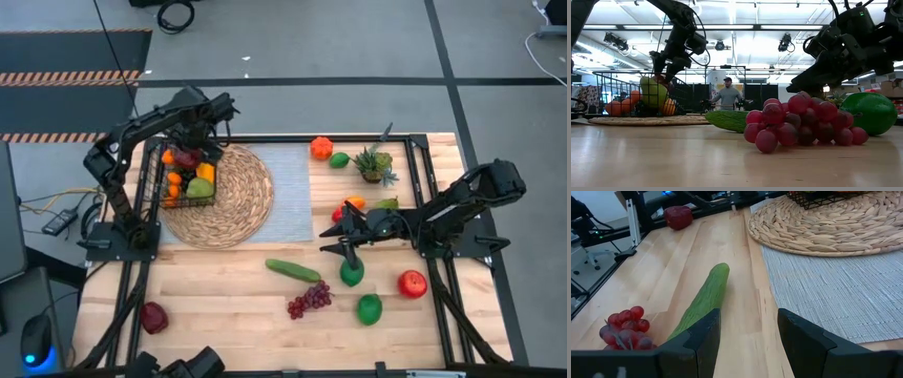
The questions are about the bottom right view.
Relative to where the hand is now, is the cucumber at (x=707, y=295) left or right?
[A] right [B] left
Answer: B
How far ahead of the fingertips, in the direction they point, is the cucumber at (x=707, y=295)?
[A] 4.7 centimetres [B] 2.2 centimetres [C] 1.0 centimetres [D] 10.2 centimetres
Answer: D
